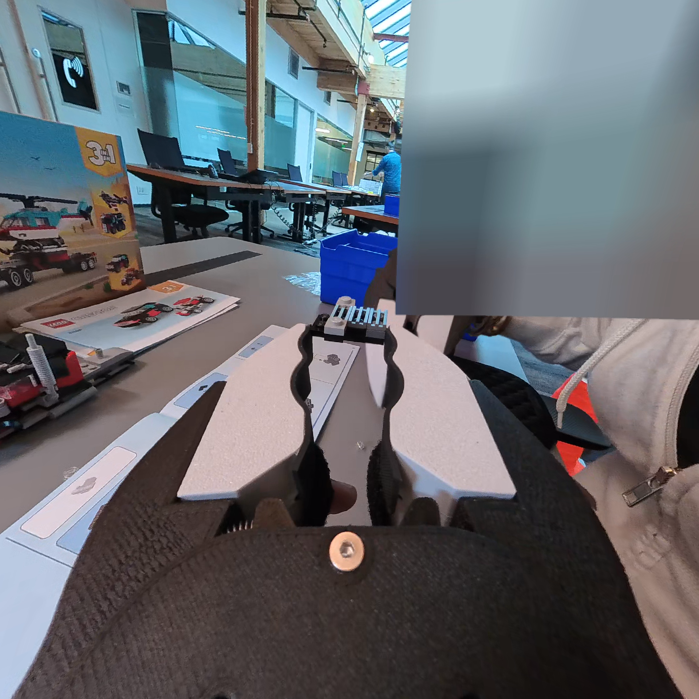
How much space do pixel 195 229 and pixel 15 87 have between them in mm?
2536

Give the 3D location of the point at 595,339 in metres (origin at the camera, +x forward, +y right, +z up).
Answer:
(0.289, 0.242, 0.010)

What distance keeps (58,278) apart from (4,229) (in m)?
0.06

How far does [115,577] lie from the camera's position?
50mm

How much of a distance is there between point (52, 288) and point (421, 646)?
45.2 centimetres

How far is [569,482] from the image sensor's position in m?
0.06

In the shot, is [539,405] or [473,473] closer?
[473,473]

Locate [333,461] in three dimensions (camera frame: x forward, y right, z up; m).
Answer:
(0.221, -0.012, -0.084)

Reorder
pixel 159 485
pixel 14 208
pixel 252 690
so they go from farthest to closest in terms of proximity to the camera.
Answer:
pixel 14 208 > pixel 159 485 > pixel 252 690

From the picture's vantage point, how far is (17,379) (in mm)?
187

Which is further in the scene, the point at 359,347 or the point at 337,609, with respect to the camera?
the point at 359,347

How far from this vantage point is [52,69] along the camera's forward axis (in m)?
3.31

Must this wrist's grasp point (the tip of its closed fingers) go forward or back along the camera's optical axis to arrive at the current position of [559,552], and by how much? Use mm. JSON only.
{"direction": "back", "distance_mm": 91}

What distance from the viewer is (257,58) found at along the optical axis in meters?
3.59

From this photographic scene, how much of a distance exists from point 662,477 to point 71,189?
548 mm

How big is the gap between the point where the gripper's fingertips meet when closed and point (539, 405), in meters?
0.26

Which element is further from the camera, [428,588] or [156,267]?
[156,267]

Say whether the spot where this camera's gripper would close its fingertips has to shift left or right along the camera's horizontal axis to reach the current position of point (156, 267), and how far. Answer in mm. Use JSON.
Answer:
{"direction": "left", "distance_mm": 351}

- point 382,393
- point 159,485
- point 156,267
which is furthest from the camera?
point 156,267

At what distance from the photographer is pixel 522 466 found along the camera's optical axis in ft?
0.22

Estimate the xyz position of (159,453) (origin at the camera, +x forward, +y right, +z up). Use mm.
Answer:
(70, -46, -25)

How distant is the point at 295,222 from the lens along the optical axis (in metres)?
4.21

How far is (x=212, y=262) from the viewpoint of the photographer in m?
0.61

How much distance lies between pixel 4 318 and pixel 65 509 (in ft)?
0.83

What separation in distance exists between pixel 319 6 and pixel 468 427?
6.69 meters

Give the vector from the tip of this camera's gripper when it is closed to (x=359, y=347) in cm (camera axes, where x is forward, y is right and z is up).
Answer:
(24.0, 1.4, -0.7)

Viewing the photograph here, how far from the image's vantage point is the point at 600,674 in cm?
3.8
